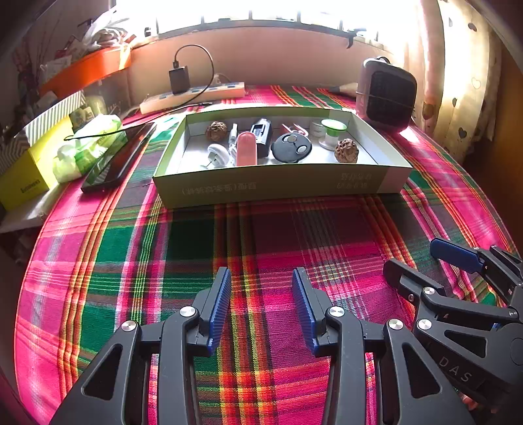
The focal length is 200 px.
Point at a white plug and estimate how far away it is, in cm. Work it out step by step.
Position in the image: (218, 153)
Opposite edges: (207, 156), (229, 155)
Apparent size = √((229 − 207)² + (156 − 155)²) = 22 px
Physical size ≈ 2.2 cm
Distance from the camera = focal length × physical size ÷ apparent size = 200 × 2.2 ÷ 22 = 20.0 cm
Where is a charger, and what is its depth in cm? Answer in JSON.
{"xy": [178, 80], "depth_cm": 35.3}
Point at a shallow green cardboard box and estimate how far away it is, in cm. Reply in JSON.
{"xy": [280, 186], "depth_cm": 16.4}
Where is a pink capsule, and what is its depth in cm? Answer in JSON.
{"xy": [246, 149], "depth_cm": 17.4}
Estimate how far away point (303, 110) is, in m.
0.246
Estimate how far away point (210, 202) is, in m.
0.169
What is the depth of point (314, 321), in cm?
7.2
